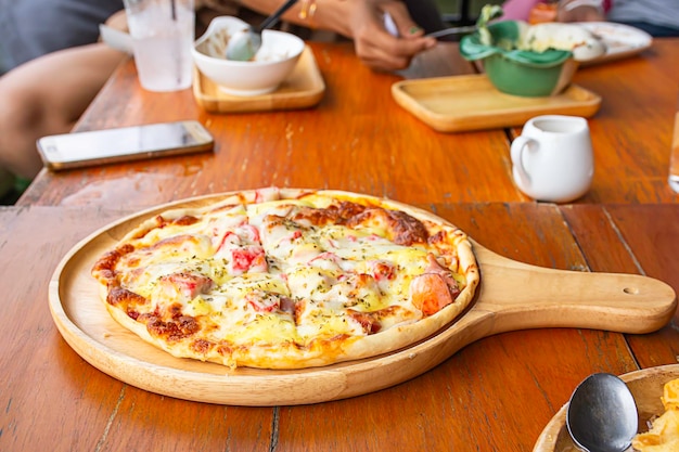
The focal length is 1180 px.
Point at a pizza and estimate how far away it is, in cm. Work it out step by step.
Pixel: (286, 279)
Edge pixels: (98, 282), (478, 275)
Apparent size = sqrt((478 - 98)**2 + (282 - 275)**2) = 380 px
Actual size ~ 24.3 cm
Depth = focal length * actual size / apparent size = 1180 * 24.3 / 380 = 75.5 cm
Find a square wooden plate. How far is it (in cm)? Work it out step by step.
Pixel: (483, 102)
Edge pixels: (394, 98), (598, 106)
Apparent size = sqrt((598 - 394)**2 + (106 - 98)**2) = 204 px
Actual size ~ 19.4 cm
Depth = focal length * actual size / apparent size = 1180 * 19.4 / 204 = 112.2 cm
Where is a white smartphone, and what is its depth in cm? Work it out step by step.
Pixel: (124, 144)
Edge pixels: (41, 153), (210, 136)
Apparent size = sqrt((210 - 41)**2 + (153 - 136)**2) = 170 px
Actual size ~ 14.6 cm
Depth = focal length * actual size / apparent size = 1180 * 14.6 / 170 = 101.3 cm
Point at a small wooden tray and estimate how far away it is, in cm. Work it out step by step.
Pixel: (366, 375)
Edge pixels: (66, 340), (674, 310)
Apparent size = sqrt((674 - 66)**2 + (340 - 310)**2) = 609 px
Actual size ~ 38.2 cm
Depth = focal length * actual size / apparent size = 1180 * 38.2 / 609 = 74.0 cm
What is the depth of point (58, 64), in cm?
139.3
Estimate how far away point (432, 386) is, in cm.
71.5
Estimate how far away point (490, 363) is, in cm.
73.3
